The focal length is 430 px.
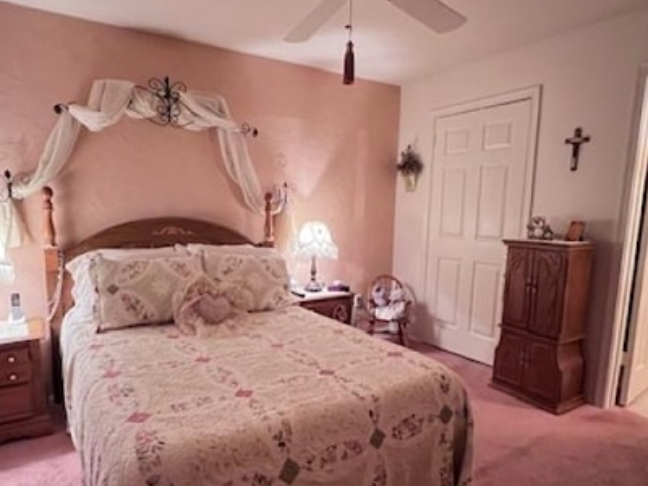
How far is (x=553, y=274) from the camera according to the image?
311cm

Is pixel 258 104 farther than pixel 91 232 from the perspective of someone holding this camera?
Yes

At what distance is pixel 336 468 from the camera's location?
4.93 ft

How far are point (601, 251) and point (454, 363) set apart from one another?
1.51 metres

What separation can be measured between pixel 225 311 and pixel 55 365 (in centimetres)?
136

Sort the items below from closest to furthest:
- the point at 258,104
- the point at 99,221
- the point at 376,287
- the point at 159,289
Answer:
the point at 159,289 → the point at 99,221 → the point at 258,104 → the point at 376,287

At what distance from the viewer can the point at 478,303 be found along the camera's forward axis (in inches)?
157

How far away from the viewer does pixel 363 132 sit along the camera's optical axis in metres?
4.35

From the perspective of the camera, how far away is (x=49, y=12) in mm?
2706

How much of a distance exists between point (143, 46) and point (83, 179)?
104cm

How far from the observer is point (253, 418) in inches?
55.1

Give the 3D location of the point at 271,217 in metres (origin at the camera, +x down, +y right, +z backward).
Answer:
(-0.20, -0.47, -3.66)

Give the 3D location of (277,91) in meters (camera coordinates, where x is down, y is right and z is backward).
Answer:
(-1.28, -0.42, -3.74)

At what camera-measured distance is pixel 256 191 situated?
3.52 m

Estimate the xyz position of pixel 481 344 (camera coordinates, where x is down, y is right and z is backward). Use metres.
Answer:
(0.93, 1.40, -4.00)

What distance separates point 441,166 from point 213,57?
7.47ft

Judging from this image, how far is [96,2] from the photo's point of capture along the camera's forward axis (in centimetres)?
260

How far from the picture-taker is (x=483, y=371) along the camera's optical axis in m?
3.81

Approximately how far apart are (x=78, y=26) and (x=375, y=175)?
9.26 feet

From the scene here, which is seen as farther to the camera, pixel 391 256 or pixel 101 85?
pixel 391 256

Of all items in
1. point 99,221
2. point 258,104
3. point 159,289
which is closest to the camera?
point 159,289

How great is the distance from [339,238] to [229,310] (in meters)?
1.97

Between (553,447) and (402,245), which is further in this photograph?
(402,245)
